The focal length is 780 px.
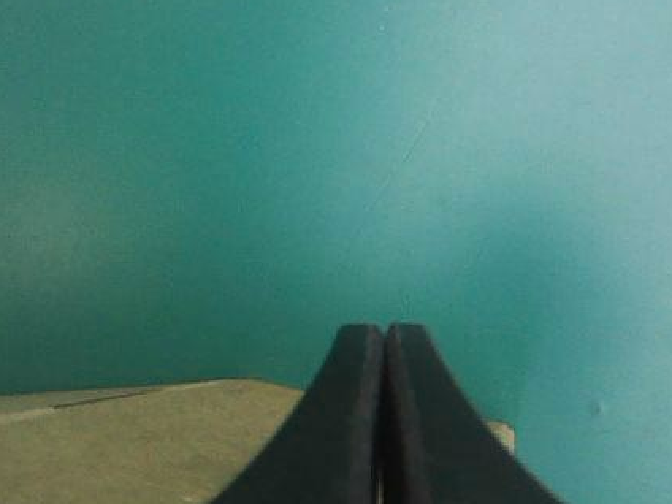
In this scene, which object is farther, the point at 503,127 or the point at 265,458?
the point at 503,127

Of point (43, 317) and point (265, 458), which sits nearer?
point (265, 458)

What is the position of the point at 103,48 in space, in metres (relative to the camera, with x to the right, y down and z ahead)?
(-0.092, -0.081, 0.311)

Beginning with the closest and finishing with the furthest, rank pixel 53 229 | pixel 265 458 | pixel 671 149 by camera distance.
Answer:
pixel 265 458
pixel 671 149
pixel 53 229

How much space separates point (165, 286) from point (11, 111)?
9.6 cm

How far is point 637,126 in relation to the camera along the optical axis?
0.267 metres

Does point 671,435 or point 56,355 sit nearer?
point 671,435

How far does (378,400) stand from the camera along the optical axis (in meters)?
0.099

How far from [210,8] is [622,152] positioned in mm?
164

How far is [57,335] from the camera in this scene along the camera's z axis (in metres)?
0.321

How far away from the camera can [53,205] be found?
1.046ft

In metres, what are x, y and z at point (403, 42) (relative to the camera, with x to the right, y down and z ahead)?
(0.025, -0.078, 0.284)

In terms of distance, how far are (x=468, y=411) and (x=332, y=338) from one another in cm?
20.2

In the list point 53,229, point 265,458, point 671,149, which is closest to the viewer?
point 265,458

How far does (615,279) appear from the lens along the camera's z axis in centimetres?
27.1

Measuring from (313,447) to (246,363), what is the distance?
0.725ft

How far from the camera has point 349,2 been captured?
11.31 inches

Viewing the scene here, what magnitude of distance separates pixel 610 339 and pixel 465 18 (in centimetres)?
12.5

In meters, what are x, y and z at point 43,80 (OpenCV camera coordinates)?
(-0.117, -0.069, 0.317)

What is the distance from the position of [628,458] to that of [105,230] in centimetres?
21.0

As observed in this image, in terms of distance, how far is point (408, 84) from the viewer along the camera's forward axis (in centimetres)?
28.4

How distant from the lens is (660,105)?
0.868 ft

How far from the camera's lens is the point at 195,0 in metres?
0.301
